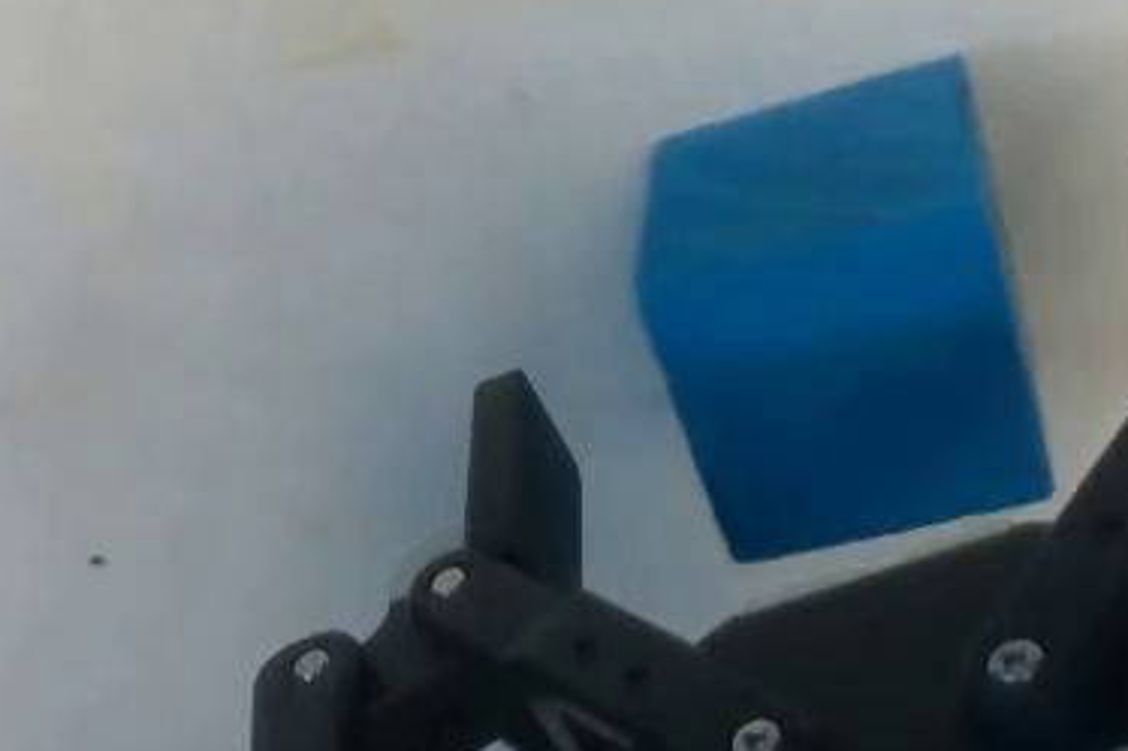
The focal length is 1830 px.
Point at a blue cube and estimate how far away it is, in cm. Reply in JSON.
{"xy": [842, 303], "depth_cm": 24.3}
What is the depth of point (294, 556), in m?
0.34
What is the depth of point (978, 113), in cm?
28.2
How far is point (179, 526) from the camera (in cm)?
33.9
